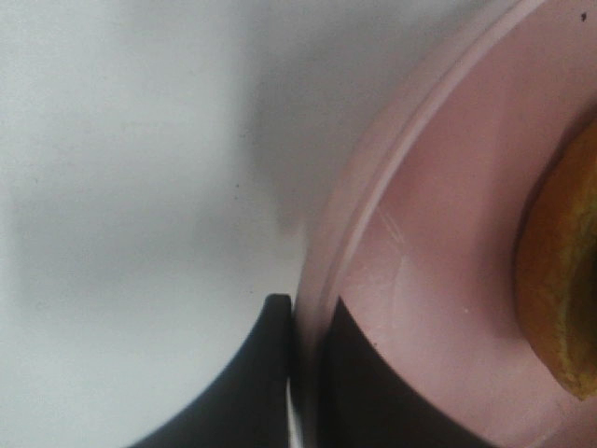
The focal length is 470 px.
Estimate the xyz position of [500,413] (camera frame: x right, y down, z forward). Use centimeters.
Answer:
(6.6, 6.8, 15.4)

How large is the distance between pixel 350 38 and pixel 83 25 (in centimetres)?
7.3

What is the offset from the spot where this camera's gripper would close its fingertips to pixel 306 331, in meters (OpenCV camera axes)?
(0.001, -0.003, -0.017)

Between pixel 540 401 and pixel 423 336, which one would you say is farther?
pixel 540 401

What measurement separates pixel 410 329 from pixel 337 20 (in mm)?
92

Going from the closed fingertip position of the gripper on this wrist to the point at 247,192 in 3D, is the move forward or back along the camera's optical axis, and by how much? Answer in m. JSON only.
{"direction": "forward", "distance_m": 0.024}

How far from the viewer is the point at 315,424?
0.10 m

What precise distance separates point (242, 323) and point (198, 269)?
2.6 centimetres

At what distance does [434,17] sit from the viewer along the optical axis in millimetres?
145

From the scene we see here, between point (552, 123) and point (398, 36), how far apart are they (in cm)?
5.1

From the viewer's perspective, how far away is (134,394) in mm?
154

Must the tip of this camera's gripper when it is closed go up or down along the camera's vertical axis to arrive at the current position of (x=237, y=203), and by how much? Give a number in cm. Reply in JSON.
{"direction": "up", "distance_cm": 3.2}

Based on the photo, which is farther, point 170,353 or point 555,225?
point 170,353

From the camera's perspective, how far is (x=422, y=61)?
0.15 metres

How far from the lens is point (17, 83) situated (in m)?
0.12

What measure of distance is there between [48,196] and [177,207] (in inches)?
1.34

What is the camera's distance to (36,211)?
128 mm

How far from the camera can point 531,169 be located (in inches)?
5.22

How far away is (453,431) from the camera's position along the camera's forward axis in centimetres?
6.4

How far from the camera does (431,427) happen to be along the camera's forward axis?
0.214 ft

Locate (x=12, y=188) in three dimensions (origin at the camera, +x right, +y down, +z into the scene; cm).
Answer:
(-7.6, -0.5, 12.5)

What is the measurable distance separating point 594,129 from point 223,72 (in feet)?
0.34

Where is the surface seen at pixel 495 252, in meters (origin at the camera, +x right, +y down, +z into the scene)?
(0.058, 0.014, 0.137)

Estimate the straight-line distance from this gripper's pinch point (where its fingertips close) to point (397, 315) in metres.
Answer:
0.03

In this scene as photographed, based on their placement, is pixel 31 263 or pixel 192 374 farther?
pixel 192 374
